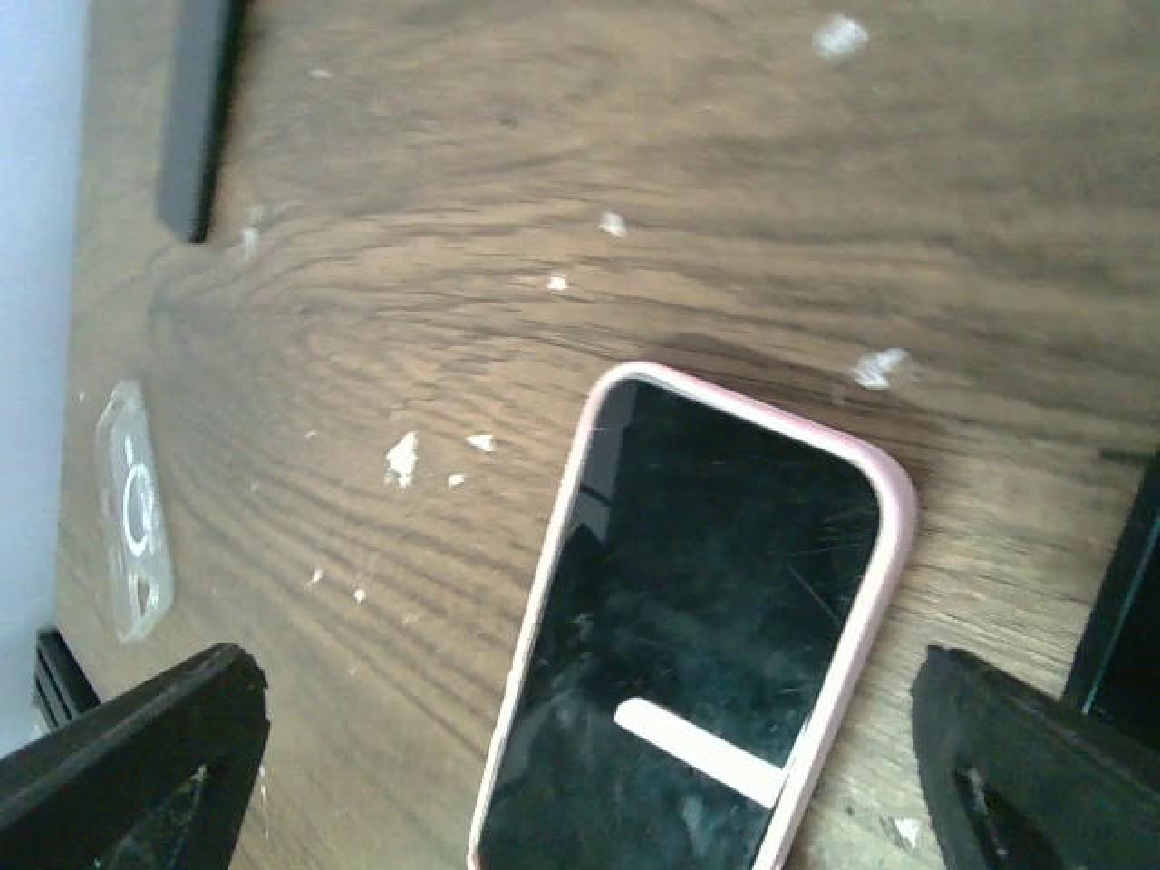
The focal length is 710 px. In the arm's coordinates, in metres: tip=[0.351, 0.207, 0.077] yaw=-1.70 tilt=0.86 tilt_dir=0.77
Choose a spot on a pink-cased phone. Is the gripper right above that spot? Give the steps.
Pink-cased phone: at (892, 488)
Going straight down, the gripper lands at: (779, 627)
Error right in the image: about 0.022 m
Error up in the image: about 0.026 m
Image right, in the arm's axes = (cos(yaw), sin(yaw)) = (cos(-1.70), sin(-1.70)) = (-0.129, -0.992)
Image up, in the arm's axes = (-sin(yaw), cos(yaw)) = (0.992, -0.129)
Move = error right * image right + error up * image up = 0.022 * (-0.129, -0.992) + 0.026 * (0.992, -0.129) = (0.023, -0.025) m
Target = tip + move = (0.351, 0.207) + (0.023, -0.025) = (0.374, 0.182) m
Distance to move = sqrt(0.023^2 + (-0.025)^2) = 0.034 m
Lined up (within 0.02 m)? 0.034 >= 0.02, so no
